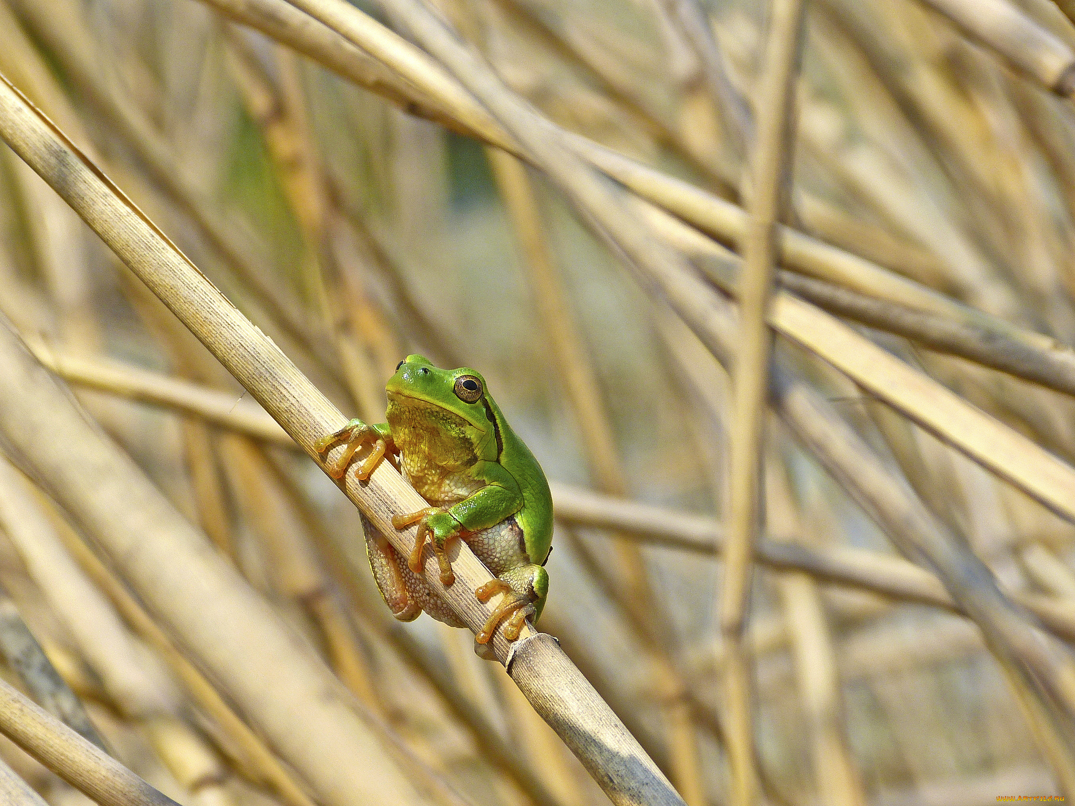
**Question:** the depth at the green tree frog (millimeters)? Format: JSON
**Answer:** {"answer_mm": 162}

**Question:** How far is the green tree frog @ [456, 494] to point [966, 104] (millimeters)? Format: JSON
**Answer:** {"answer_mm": 137}

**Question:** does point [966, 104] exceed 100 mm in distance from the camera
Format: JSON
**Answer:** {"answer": true}

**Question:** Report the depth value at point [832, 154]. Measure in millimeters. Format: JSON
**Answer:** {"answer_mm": 239}

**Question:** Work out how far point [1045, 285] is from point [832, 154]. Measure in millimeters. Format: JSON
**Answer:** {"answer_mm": 51}

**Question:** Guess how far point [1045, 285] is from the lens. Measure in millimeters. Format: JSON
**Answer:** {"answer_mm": 219}

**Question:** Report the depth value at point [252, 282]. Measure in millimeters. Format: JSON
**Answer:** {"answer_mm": 204}

